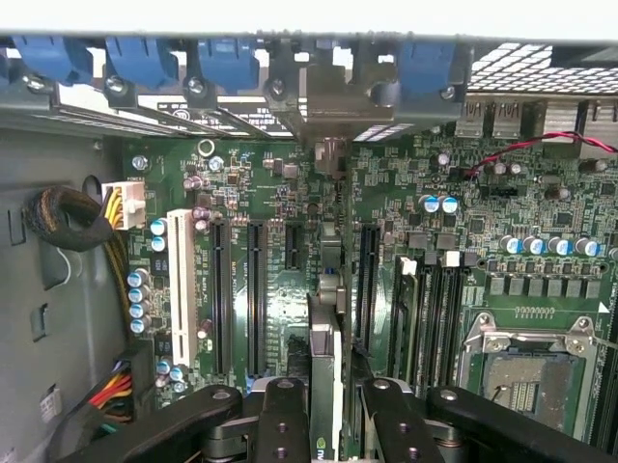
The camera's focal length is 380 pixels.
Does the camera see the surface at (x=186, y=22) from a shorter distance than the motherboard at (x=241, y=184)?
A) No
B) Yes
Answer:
B
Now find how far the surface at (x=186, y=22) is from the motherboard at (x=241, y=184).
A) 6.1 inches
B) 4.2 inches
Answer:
A
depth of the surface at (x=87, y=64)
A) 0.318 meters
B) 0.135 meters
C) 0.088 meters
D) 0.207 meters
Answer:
C
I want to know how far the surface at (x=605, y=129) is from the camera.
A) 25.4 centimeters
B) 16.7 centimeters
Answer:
B
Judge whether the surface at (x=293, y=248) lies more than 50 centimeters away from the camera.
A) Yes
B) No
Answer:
B
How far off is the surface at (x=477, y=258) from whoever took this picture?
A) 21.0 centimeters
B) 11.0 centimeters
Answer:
A
